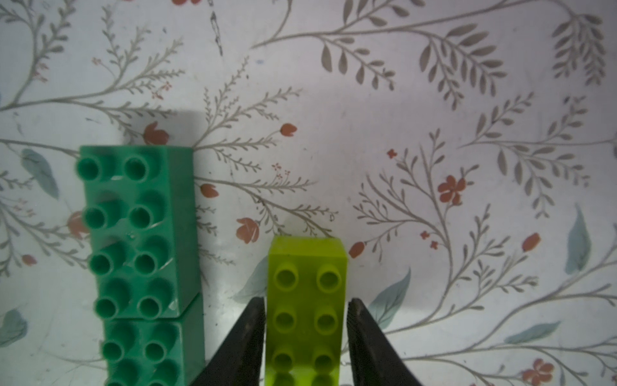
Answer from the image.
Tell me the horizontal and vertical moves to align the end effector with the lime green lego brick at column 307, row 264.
Left: 0.0 centimeters, up: 2.7 centimeters
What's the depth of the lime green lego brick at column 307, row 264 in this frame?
8.2 centimeters
